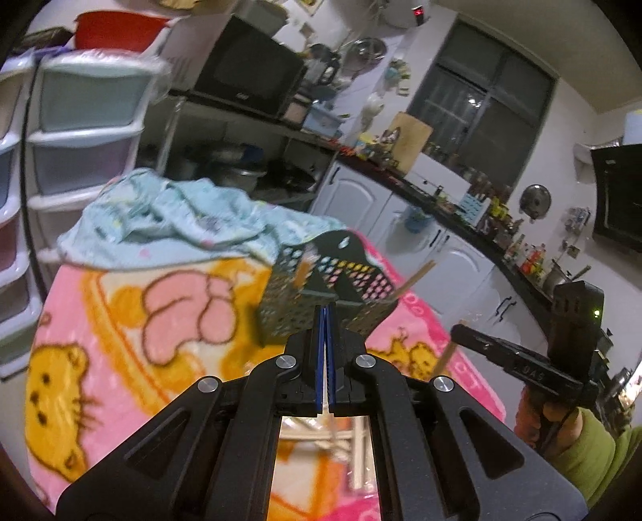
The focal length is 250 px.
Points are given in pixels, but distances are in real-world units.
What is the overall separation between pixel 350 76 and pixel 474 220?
1.474m

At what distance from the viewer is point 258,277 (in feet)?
1.389

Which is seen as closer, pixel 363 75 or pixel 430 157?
pixel 363 75

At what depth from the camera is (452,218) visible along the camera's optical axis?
1.523 meters

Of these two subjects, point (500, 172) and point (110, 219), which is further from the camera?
point (500, 172)

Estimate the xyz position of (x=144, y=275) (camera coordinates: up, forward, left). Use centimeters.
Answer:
(-2.9, 29.4, 25.8)

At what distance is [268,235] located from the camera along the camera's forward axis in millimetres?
510

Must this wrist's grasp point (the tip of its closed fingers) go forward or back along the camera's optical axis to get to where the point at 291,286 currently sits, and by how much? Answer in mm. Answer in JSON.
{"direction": "forward", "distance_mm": 132}

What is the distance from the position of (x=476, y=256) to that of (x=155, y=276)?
1.586m

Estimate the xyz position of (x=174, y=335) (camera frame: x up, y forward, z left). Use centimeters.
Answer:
(-9.8, 25.3, 17.9)

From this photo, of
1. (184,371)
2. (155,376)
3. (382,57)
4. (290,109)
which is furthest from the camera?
(382,57)

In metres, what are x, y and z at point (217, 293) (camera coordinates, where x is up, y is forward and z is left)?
(-0.057, 0.347, 0.155)

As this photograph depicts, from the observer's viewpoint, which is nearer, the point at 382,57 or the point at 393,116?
the point at 382,57

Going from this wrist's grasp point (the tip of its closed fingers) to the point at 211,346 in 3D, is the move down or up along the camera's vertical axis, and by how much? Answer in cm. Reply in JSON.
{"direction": "down", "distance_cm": 7.7}

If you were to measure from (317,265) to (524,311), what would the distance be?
102.1 cm

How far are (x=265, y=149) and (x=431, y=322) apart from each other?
1365 mm

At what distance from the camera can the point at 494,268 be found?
1280mm

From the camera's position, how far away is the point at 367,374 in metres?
0.071

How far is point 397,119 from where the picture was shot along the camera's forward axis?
174.2cm

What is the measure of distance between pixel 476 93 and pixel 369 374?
2.493 m

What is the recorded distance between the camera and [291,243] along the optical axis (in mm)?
533

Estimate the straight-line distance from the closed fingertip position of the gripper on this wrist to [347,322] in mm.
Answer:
218

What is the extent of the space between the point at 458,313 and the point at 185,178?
5.730 feet

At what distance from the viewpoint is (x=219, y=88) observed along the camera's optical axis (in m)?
0.540

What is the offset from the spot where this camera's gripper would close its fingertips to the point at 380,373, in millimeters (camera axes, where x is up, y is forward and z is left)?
(-3, -61, -19)

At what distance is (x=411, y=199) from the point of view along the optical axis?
4.616ft

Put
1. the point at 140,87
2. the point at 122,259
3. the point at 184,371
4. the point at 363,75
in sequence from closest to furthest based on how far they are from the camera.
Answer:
the point at 184,371, the point at 122,259, the point at 140,87, the point at 363,75
